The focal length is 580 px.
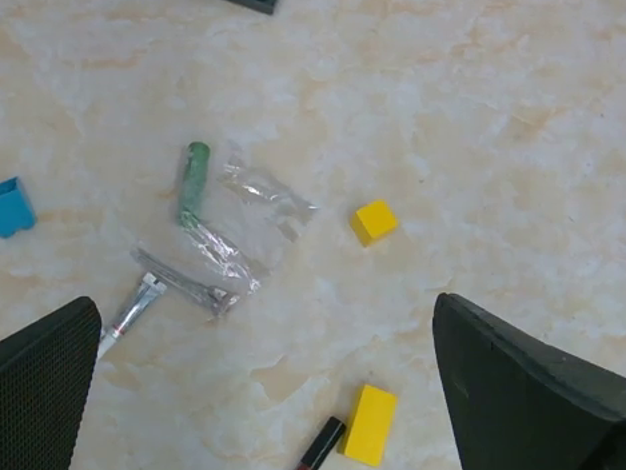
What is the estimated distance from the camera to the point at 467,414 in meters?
0.127

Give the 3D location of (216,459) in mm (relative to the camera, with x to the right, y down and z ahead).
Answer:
(-68, 157, 398)

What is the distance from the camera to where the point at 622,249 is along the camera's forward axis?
49.8cm

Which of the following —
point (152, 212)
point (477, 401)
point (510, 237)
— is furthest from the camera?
point (510, 237)

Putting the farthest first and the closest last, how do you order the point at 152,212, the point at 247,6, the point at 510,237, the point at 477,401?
the point at 247,6 → the point at 510,237 → the point at 152,212 → the point at 477,401

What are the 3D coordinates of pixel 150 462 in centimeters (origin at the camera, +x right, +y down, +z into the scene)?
(-11.3, 15.8, 39.1)

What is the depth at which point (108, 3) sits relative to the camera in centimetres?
50.4

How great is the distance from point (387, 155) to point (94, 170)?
0.798 feet

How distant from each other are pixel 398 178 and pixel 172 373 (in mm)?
240

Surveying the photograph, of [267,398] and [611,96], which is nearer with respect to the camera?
[267,398]

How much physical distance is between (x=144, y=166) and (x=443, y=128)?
257 millimetres

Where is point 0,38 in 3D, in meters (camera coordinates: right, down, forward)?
(-0.272, -0.171, 0.478)

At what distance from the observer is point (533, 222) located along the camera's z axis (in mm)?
494

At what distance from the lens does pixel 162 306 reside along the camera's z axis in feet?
1.399

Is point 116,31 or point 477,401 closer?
point 477,401

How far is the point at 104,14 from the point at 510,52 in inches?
14.66

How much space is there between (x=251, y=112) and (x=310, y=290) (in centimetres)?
16.1

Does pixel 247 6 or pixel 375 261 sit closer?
pixel 375 261

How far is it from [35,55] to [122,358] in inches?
10.76

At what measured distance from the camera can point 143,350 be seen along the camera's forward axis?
41.4 cm

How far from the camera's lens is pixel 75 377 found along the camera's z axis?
125mm

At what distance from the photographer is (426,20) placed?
1.795ft

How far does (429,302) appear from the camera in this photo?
45.8cm
